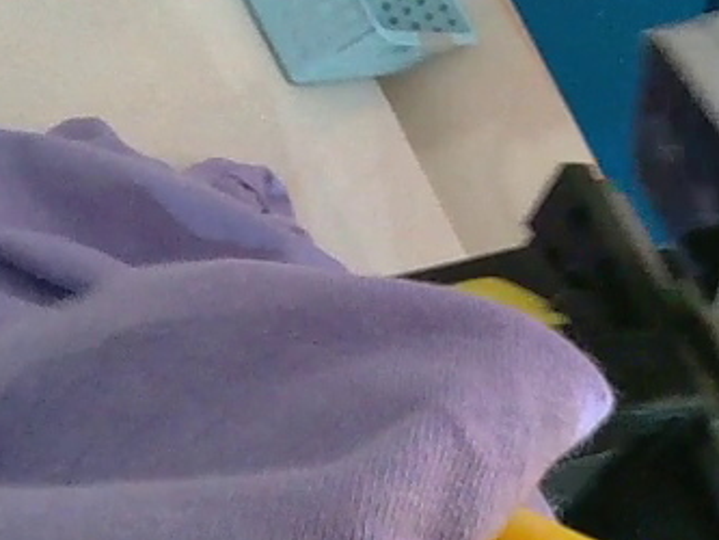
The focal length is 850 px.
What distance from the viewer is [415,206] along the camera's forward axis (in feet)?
2.280

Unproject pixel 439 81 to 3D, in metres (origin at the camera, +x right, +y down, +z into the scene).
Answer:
(0.074, -0.173, 0.767)

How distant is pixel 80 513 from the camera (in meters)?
0.076

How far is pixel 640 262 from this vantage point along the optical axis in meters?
0.189

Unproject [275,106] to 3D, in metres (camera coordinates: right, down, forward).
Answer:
(-0.057, -0.113, 0.587)

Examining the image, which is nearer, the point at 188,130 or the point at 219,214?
the point at 219,214

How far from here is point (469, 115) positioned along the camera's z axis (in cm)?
76.2

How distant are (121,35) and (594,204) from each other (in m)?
0.366

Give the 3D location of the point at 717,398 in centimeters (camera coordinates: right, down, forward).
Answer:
(7.5, 2.7, 17.3)

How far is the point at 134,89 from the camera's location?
476 millimetres

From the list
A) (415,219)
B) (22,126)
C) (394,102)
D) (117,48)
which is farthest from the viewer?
(394,102)

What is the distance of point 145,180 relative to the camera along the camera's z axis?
0.341 meters

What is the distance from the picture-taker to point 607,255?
191 millimetres

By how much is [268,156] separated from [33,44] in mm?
167

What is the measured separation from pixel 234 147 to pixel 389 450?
1.552ft

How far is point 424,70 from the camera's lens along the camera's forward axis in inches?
30.35

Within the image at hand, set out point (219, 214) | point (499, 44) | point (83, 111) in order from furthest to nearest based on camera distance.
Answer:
point (499, 44)
point (83, 111)
point (219, 214)

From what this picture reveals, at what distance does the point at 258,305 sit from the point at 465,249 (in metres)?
0.703

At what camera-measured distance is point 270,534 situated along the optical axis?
6.6 cm

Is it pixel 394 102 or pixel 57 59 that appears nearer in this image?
pixel 57 59

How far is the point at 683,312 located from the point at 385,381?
0.124m

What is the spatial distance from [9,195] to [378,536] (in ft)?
0.993

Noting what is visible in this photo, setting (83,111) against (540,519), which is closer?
(540,519)
